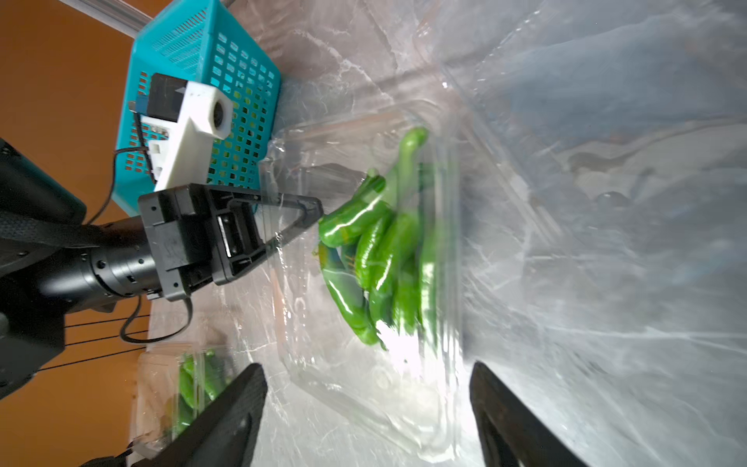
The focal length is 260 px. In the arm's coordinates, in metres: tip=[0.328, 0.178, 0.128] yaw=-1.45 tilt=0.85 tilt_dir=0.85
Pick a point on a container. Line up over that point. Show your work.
Container: pixel (387, 383)
Spot straight below the gripper: (465, 324)
Error right in the image ≈ -0.066 m
Error up in the image ≈ -0.053 m
Image right, in the arm's axes = (cos(yaw), sin(yaw)) = (cos(-1.45), sin(-1.45)) = (0.121, -0.993)
Image up, in the arm's axes = (-sin(yaw), cos(yaw)) = (0.993, 0.121)
Move = error right * image right + error up * image up = -0.066 * (0.121, -0.993) + (-0.053) * (0.993, 0.121) = (-0.061, 0.059) m
Target = tip + move = (0.328, 0.178) + (-0.061, 0.059) = (0.267, 0.237) m
Distance to move = sqrt((-0.061)^2 + 0.059^2) = 0.085 m
Lined up already (within 0.02 m)? 0.085 >= 0.02, so no
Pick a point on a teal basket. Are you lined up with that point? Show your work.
Teal basket: pixel (232, 65)
Spot straight below the gripper: (465, 324)
Error right in the image ≈ -0.213 m
Error up in the image ≈ 0.236 m
Image right, in the arm's axes = (cos(yaw), sin(yaw)) = (cos(-1.45), sin(-1.45)) = (0.121, -0.993)
Image up, in the arm's axes = (-sin(yaw), cos(yaw)) = (0.993, 0.121)
Move = error right * image right + error up * image up = -0.213 * (0.121, -0.993) + 0.236 * (0.993, 0.121) = (0.209, 0.240) m
Target = tip + move = (0.328, 0.178) + (0.209, 0.240) = (0.537, 0.418) m
Distance to move = sqrt(0.209^2 + 0.240^2) = 0.318 m
Lined up (within 0.02 m)? 0.318 >= 0.02, so no
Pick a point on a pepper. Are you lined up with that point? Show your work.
Pepper: pixel (372, 237)
Spot straight below the gripper: (465, 324)
Error right in the image ≈ -0.040 m
Error up in the image ≈ 0.055 m
Image right, in the arm's axes = (cos(yaw), sin(yaw)) = (cos(-1.45), sin(-1.45)) = (0.121, -0.993)
Image up, in the arm's axes = (-sin(yaw), cos(yaw)) = (0.993, 0.121)
Move = error right * image right + error up * image up = -0.040 * (0.121, -0.993) + 0.055 * (0.993, 0.121) = (0.050, 0.046) m
Target = tip + move = (0.328, 0.178) + (0.050, 0.046) = (0.378, 0.224) m
Distance to move = sqrt(0.050^2 + 0.046^2) = 0.068 m
Lined up (within 0.02 m)? 0.068 >= 0.02, so no
